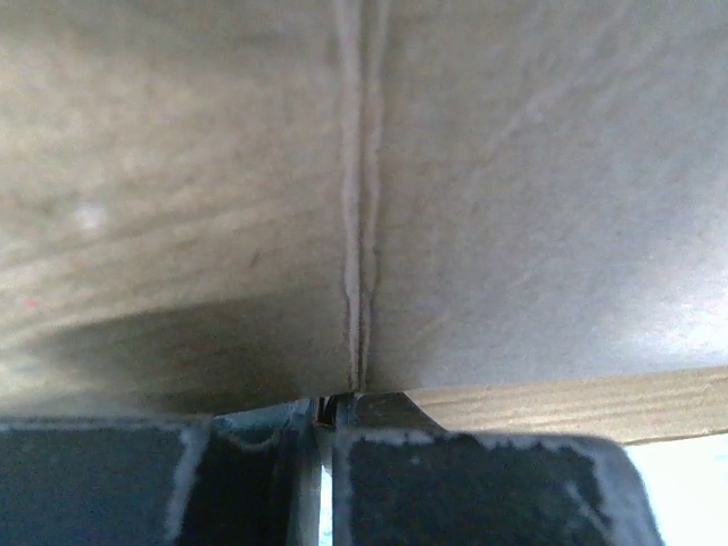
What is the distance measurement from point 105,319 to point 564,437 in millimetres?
55

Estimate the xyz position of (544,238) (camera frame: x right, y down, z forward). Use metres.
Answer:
(0.023, -0.004, 0.063)

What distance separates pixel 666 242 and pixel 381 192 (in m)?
0.043

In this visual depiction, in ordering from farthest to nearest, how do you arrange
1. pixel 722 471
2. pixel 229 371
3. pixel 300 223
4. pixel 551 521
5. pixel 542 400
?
1. pixel 722 471
2. pixel 542 400
3. pixel 229 371
4. pixel 300 223
5. pixel 551 521

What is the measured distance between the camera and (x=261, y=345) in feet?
0.237

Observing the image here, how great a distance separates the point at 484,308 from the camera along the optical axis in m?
0.074

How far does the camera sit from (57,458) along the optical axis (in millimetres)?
32

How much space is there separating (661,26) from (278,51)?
33 mm

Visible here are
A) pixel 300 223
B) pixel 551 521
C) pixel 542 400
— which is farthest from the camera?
pixel 542 400

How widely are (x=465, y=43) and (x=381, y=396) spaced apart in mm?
65

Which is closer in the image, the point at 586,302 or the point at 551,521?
the point at 551,521

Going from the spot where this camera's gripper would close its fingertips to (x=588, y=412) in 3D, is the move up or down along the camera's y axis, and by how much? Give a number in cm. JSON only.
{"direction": "down", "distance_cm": 3.1}

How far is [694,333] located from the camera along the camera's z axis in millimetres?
93

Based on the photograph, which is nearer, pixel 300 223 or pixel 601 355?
pixel 300 223

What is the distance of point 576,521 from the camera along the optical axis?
3.0 centimetres

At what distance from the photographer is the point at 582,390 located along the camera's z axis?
0.574 feet

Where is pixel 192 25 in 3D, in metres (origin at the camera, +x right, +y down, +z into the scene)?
(-0.013, -0.019, 0.037)

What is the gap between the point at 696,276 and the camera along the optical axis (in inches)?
3.01

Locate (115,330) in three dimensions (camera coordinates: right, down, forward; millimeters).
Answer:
(-33, 8, 64)

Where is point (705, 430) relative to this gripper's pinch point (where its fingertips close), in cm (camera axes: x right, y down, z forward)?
(13.2, 3.9, 2.8)

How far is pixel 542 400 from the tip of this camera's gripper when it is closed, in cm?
7.9

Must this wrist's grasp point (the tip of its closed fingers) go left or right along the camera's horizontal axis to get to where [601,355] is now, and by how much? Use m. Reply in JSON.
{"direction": "right", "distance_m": 0.053}

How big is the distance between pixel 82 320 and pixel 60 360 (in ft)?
0.035

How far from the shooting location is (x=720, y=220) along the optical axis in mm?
66

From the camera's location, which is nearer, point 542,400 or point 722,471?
point 542,400

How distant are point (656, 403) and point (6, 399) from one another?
194 millimetres

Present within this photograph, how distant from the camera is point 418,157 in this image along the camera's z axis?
50 millimetres
